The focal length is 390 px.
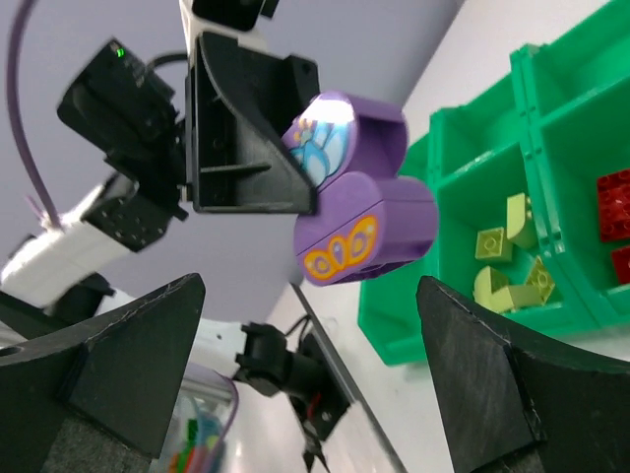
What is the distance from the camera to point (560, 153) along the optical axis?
347 millimetres

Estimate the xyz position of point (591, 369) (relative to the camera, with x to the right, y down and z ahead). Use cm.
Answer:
(4.2, 2.1, 5.9)

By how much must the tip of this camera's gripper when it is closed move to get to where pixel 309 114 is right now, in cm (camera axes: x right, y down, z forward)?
(-0.1, -7.1, 2.1)

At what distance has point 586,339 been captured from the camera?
31.8 centimetres

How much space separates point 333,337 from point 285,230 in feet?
0.945

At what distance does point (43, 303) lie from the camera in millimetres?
435

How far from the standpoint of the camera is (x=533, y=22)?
555mm

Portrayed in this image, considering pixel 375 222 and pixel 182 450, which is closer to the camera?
pixel 375 222

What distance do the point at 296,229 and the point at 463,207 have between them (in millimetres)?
312

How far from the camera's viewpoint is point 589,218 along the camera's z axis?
32.6cm

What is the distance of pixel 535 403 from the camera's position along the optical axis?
0.065 meters

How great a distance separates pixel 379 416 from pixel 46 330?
407 mm

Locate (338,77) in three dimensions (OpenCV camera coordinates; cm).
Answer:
(3.2, -32.2, 79.2)

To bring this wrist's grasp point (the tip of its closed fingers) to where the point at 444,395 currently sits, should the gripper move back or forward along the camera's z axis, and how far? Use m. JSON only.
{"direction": "back", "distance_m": 0.035}

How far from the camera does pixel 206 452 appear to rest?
778 mm

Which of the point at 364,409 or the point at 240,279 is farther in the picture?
the point at 240,279

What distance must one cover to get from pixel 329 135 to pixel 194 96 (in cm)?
9.5

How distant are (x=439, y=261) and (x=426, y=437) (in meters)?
0.191

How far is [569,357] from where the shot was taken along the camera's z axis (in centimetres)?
7.2

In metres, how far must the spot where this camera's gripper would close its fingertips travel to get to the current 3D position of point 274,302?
0.771

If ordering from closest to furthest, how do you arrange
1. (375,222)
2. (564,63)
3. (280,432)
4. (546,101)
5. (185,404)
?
(375,222), (546,101), (564,63), (280,432), (185,404)

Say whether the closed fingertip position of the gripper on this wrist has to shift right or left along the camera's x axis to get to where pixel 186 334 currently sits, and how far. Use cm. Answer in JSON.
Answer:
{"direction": "left", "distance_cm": 4.1}

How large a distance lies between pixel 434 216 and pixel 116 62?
0.229 m

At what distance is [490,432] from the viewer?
83 mm

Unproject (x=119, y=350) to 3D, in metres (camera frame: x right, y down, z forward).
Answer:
(-0.047, 0.027, 0.089)

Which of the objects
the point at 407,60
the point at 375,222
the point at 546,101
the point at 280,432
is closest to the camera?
the point at 375,222

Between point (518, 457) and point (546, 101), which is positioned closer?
point (518, 457)
